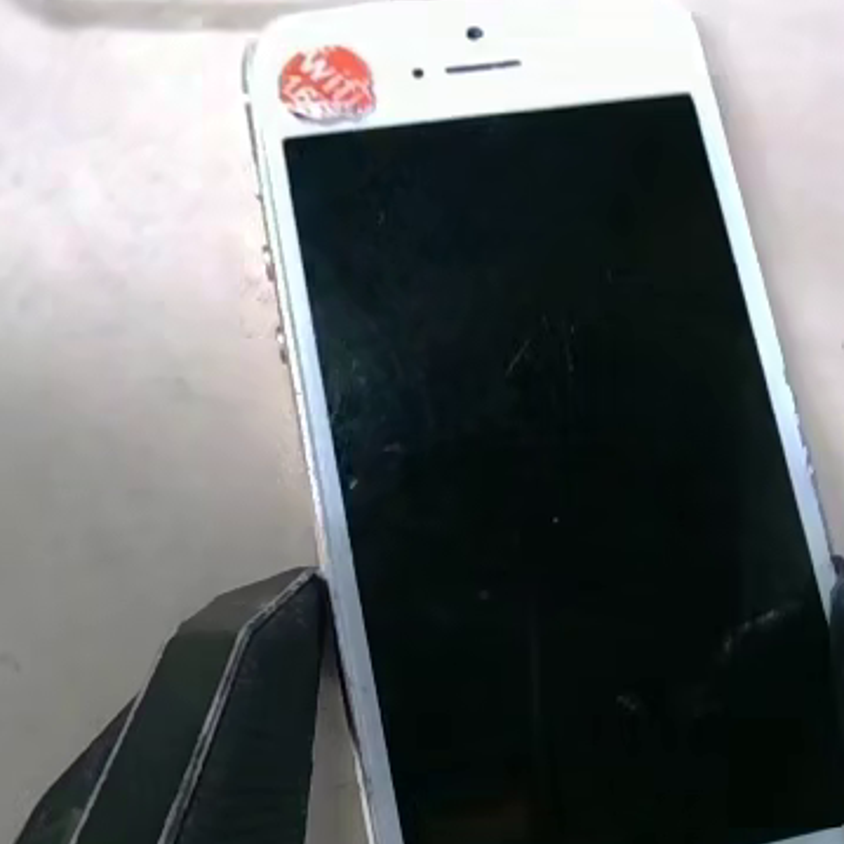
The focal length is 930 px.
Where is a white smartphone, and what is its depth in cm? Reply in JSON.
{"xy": [574, 537], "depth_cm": 9.9}
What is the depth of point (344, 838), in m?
0.093
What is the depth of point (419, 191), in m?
0.105
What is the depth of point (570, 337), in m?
0.104
